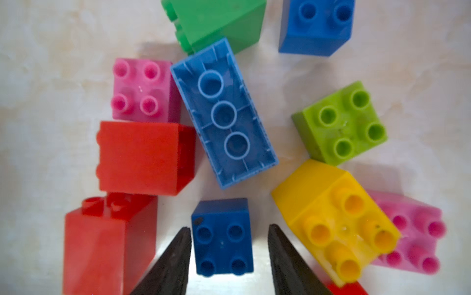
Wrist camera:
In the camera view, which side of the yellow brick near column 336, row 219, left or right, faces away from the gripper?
Right.
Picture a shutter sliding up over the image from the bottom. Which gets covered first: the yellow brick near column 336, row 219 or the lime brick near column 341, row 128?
The yellow brick.
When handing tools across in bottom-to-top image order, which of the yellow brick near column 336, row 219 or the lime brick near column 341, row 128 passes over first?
The yellow brick.
